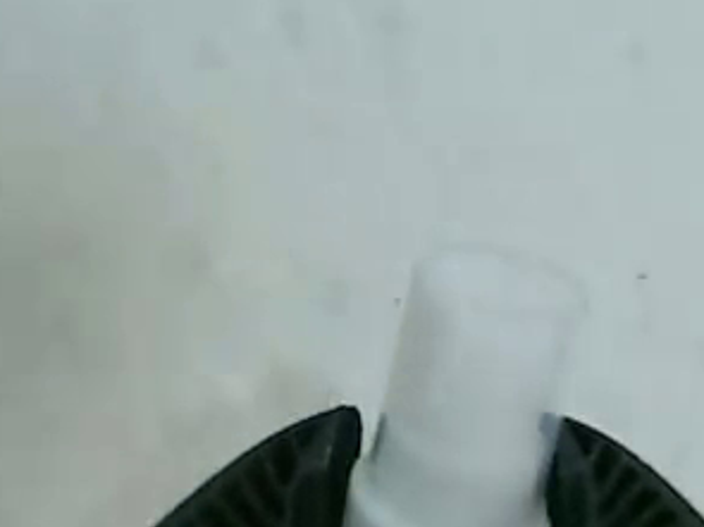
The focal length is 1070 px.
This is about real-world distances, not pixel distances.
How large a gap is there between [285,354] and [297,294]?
0.58 inches

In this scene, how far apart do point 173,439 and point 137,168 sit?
0.066 metres

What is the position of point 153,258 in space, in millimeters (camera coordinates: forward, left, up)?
(269, 47, 1)

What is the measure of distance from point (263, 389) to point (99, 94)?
0.081m

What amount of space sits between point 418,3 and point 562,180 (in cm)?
5.3

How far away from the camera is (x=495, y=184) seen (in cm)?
25.5

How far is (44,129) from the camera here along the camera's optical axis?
273 millimetres

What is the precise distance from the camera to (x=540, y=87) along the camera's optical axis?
0.254m

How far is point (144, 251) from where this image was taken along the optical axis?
0.885ft

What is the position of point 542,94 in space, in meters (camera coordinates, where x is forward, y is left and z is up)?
(0.254, -0.045, 0.040)

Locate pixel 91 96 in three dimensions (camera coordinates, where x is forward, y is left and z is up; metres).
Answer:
(0.271, 0.061, 0.040)

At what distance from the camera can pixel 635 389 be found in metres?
0.252

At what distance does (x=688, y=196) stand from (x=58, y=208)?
0.151 metres

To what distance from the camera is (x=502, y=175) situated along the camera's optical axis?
25.4 cm

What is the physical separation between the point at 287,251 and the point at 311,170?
2.0 cm

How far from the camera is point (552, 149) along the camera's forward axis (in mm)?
253

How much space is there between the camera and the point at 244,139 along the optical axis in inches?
10.48

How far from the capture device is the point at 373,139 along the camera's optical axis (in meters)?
0.258
